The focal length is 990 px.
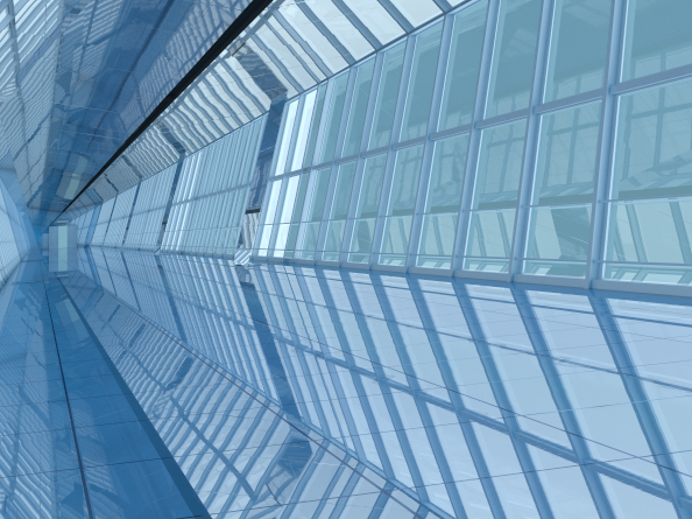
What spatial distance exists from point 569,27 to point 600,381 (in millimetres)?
36346

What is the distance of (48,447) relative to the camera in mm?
5099

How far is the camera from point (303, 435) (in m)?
5.04

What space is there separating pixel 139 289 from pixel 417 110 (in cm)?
2126

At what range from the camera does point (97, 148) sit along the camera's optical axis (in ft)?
109

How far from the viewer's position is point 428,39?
129 ft

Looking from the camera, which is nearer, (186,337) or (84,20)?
(186,337)

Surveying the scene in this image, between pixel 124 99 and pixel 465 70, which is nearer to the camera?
pixel 124 99

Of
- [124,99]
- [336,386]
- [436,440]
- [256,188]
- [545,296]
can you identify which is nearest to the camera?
[436,440]

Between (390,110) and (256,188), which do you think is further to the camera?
(390,110)

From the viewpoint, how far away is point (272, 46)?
1629 cm

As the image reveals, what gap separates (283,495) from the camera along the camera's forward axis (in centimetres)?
402

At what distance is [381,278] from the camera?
16942 millimetres

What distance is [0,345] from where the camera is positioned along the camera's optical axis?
994cm

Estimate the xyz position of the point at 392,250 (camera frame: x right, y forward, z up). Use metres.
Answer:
(1.58, 36.15, 0.37)

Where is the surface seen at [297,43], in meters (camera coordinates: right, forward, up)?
(-0.79, 16.90, 3.53)

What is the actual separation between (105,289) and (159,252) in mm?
25761

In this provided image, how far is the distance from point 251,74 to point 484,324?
38.6 ft

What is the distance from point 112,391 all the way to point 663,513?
3.96 m

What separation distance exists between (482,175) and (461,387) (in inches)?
1209

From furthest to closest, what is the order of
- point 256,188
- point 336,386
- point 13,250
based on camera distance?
1. point 256,188
2. point 13,250
3. point 336,386

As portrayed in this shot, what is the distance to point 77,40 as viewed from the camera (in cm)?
1547

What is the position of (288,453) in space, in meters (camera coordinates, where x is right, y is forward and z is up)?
(-0.25, 4.70, -0.76)
